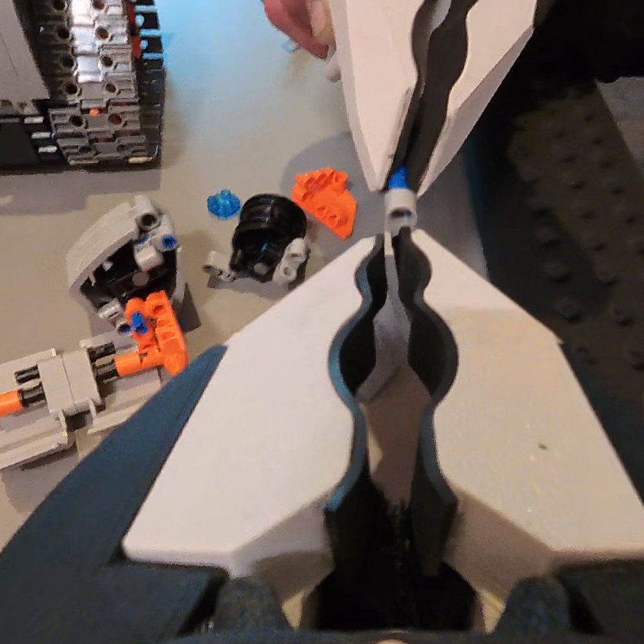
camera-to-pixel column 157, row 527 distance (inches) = 2.8
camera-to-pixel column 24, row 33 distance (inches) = 9.1
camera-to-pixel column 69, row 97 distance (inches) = 10.3
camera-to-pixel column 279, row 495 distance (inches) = 2.8
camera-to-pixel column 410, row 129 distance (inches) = 5.6
